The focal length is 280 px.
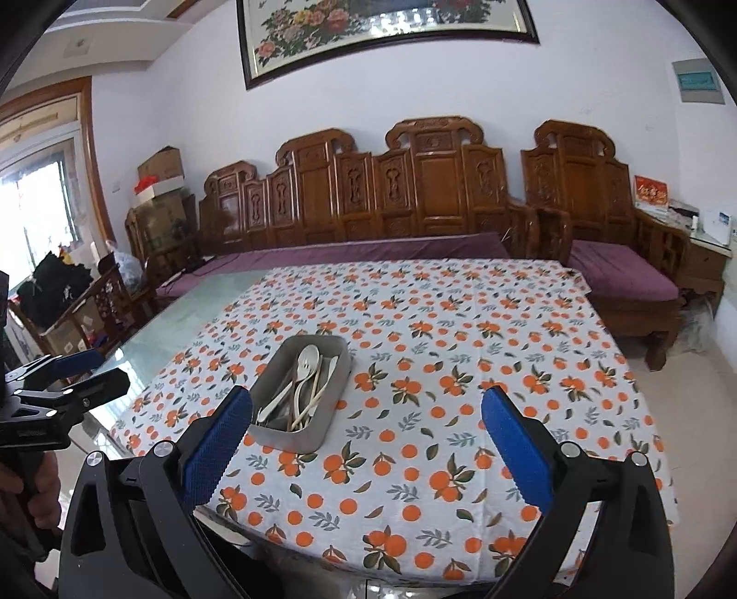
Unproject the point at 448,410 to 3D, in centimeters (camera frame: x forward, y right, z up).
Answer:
(37.9, 11.7, -14.2)

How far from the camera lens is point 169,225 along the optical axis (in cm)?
167.5

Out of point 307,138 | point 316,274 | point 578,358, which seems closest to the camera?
point 578,358

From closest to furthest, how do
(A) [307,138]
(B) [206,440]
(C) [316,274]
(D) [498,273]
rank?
(B) [206,440], (D) [498,273], (C) [316,274], (A) [307,138]

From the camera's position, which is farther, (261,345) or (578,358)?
(261,345)

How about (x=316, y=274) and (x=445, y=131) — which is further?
(x=445, y=131)

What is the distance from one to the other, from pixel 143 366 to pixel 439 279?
0.85 m

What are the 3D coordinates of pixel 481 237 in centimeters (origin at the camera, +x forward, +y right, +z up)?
(127.8, 56.0, 35.9)

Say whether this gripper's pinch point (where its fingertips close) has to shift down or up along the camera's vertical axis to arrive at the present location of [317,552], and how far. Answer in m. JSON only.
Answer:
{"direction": "down", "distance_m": 0.228}

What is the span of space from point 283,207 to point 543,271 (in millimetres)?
1491

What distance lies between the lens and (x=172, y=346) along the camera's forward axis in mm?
652

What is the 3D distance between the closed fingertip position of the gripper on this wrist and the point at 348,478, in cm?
25.1

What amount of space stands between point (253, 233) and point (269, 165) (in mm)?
476

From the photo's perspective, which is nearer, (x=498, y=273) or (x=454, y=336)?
(x=454, y=336)

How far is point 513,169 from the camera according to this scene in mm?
1232

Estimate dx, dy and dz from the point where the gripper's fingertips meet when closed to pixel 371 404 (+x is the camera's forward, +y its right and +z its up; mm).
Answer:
(287, 5, -105)

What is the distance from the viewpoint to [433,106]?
119.3cm

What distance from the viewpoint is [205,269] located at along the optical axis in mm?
1650

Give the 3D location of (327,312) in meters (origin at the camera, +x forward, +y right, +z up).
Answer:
(0.680, -0.095, -0.003)

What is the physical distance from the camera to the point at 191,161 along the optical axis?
1.74 m

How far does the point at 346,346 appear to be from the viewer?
464 mm

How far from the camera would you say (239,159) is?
1642mm

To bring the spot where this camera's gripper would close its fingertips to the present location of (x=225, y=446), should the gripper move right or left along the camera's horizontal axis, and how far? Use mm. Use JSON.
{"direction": "left", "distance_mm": 52}

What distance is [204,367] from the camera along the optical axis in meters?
0.55

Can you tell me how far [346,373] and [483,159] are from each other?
132.0 cm

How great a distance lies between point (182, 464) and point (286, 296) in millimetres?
751

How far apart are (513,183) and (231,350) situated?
150.5cm
